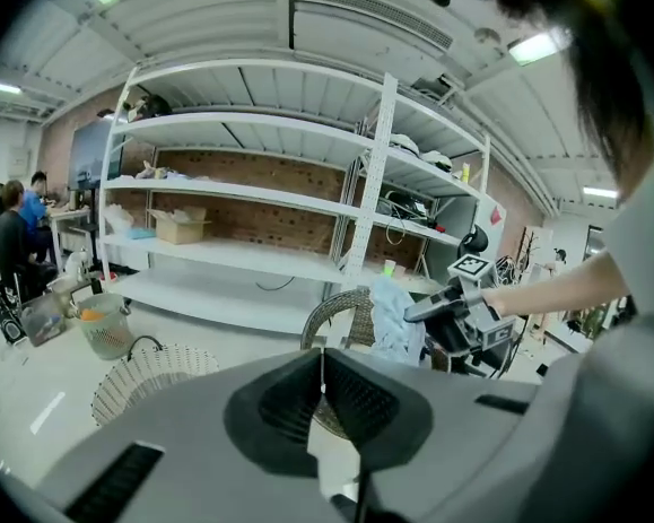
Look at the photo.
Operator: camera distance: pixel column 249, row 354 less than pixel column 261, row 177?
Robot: Yes.
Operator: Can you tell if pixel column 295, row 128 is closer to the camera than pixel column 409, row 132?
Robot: Yes.
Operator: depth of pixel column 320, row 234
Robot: 1.6 m.
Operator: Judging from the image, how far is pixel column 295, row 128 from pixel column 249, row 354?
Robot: 1.4 m.
